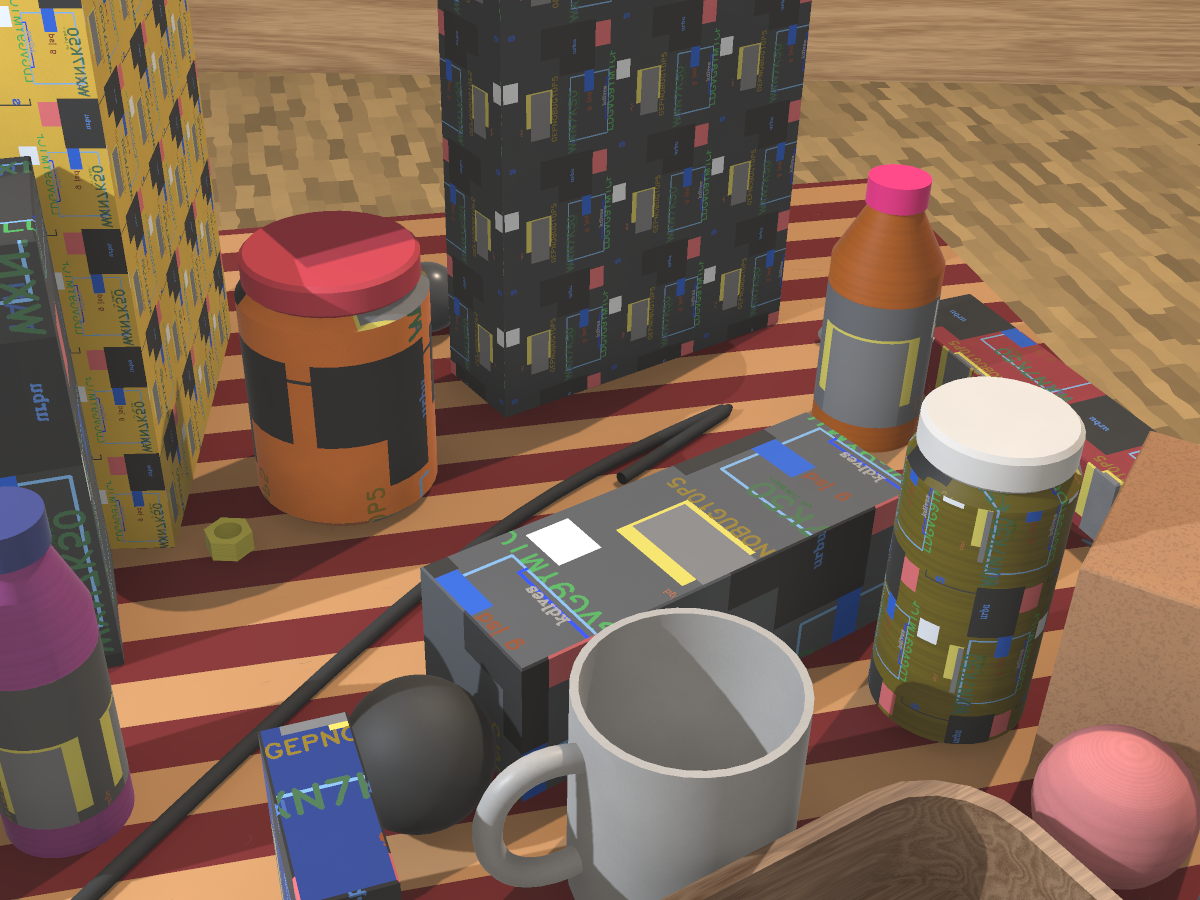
The distance separating the ball near (1118, 804) and the jar near (975, 557) is roughly 4 inches.
The camera is separated from the ball near (1118, 804) by 19 inches.
The surface at (283, 883) sits 19 inches from the camera.
Of the jar near (975, 557) and the surface at (1175, 48), the one with the larger depth is the surface at (1175, 48).
